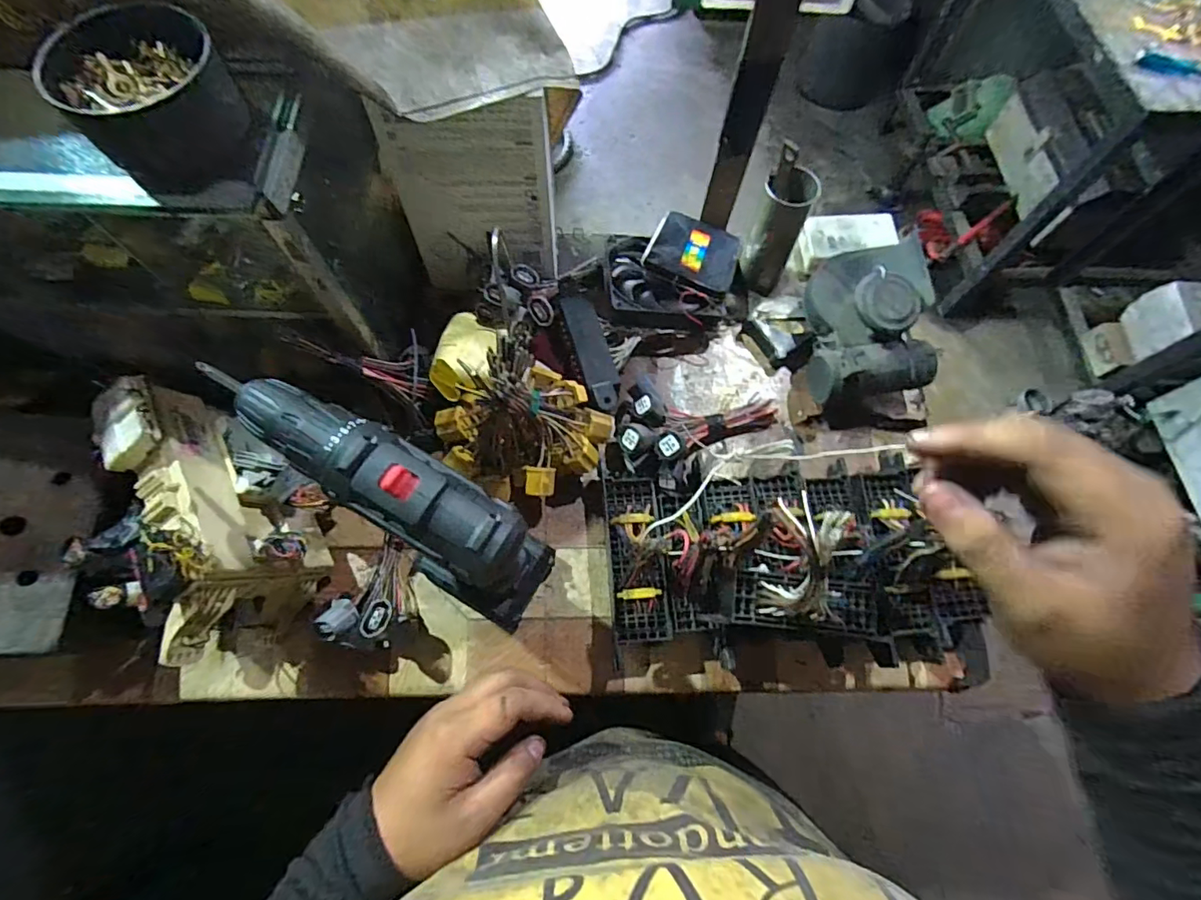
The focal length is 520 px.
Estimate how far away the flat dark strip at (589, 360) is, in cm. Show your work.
Edge pixels: (572, 295), (612, 413)
Real size ~ 12.3 cm
Apparent size = sqrt((612 - 572)**2 + (413 - 295)**2) = 125 px
Depth = focal length * real size / apparent size = 520 * 12.3 / 125 = 51.2 cm
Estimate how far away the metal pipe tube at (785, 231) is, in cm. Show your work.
Edge pixels: (804, 166), (745, 286)
Real size ~ 13.7 cm
Apparent size = sqrt((804 - 745)**2 + (286 - 166)**2) = 134 px
Depth = focal length * real size / apparent size = 520 * 13.7 / 134 = 53.2 cm
